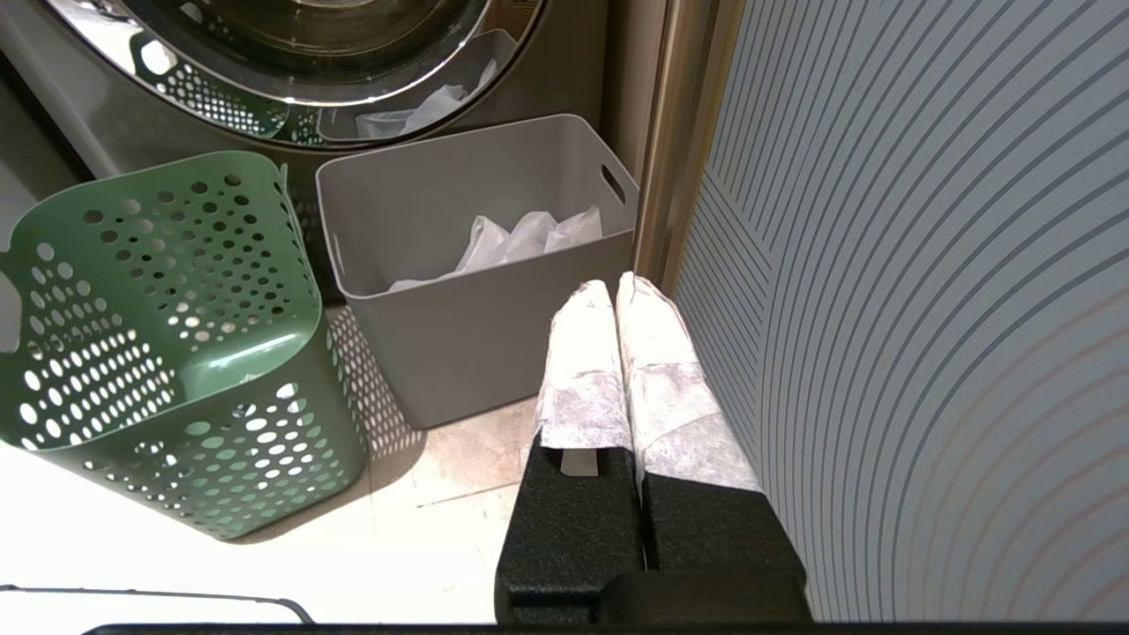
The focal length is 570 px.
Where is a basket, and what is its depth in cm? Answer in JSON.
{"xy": [160, 265], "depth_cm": 71.6}
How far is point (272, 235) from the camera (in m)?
0.751
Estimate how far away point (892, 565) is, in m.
0.330
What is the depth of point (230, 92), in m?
0.620
